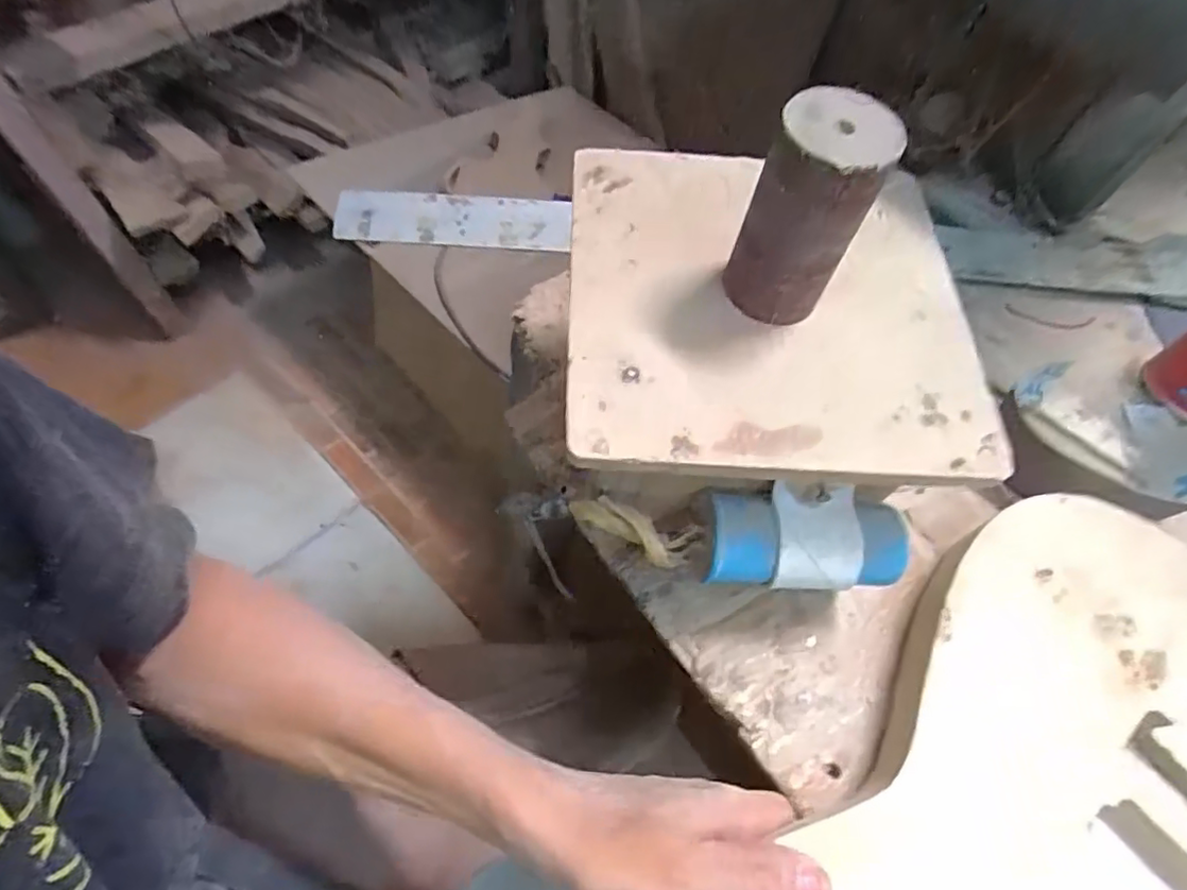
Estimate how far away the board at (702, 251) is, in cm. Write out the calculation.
Opposite edges: (564, 430), (1005, 432)
Actual span ≈ 19.6 cm
Apparent span = √((1005 − 564)² + (432 − 430)²) = 441 px
Focal length ≈ 640 px
Depth = focal length × actual span ÷ apparent span = 640 × 19.6 ÷ 441 = 28.4 cm
